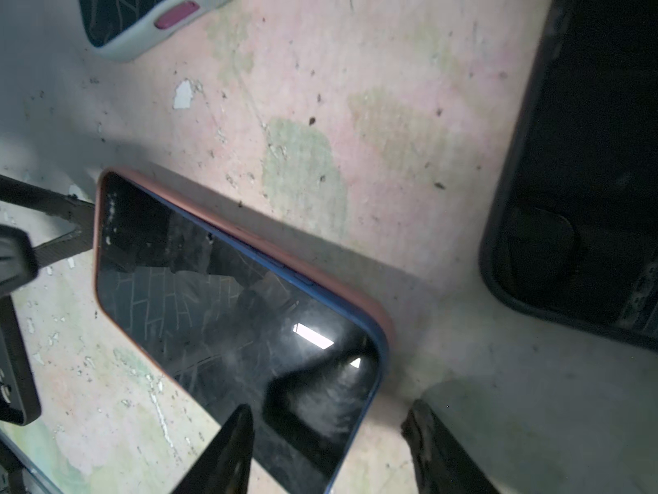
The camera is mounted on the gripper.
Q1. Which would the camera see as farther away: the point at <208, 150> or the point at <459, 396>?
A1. The point at <208, 150>.

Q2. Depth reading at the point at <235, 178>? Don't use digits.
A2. Eleven centimetres.

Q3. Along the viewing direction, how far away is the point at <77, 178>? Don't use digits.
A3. Fifteen centimetres.

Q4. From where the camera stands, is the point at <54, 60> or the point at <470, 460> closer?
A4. The point at <470, 460>.

